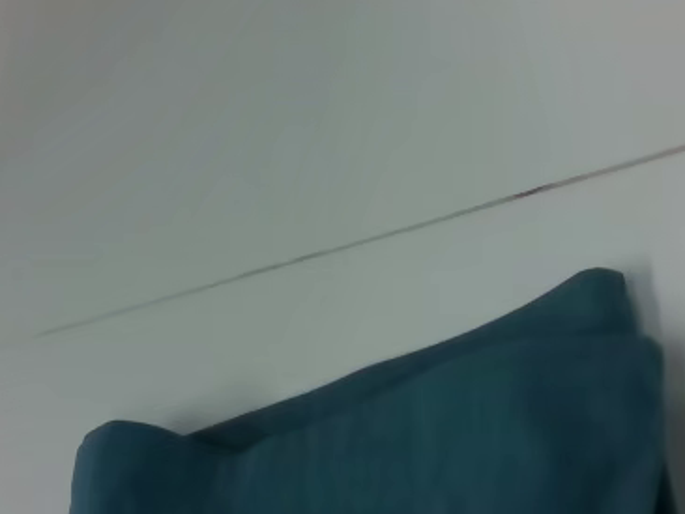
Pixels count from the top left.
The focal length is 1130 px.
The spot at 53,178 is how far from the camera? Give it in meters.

About 0.666 m

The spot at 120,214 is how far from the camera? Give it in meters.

About 0.599 m

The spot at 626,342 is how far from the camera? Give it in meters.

About 0.361 m

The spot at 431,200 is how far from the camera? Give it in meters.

About 0.458 m

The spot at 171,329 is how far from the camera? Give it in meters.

About 0.523 m

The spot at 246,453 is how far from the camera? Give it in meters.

About 0.444 m

